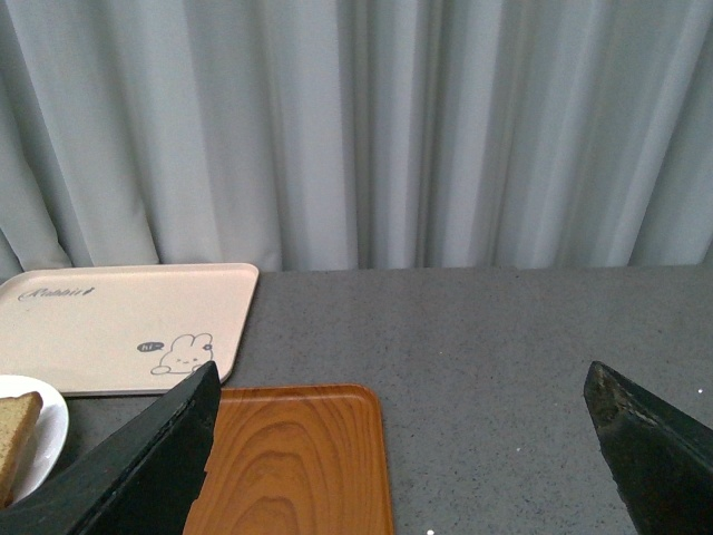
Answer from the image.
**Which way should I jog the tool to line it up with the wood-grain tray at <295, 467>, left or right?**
Left.

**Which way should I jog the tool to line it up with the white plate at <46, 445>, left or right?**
Left.

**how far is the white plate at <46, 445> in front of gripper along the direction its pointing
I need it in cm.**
19.2 centimeters in the pointing direction.

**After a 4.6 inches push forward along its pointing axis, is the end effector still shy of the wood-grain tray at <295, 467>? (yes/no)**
yes

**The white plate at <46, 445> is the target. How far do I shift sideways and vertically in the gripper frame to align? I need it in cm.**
To center the white plate at <46, 445> on the tool axis, the gripper moves 29.4 centimeters to the left and 26.9 centimeters down.

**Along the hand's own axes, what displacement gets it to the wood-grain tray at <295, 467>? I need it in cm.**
The gripper should go 6.4 centimeters to the left, 28.3 centimeters down and 18.2 centimeters forward.

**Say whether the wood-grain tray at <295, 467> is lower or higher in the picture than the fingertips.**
The wood-grain tray at <295, 467> is lower in the picture.

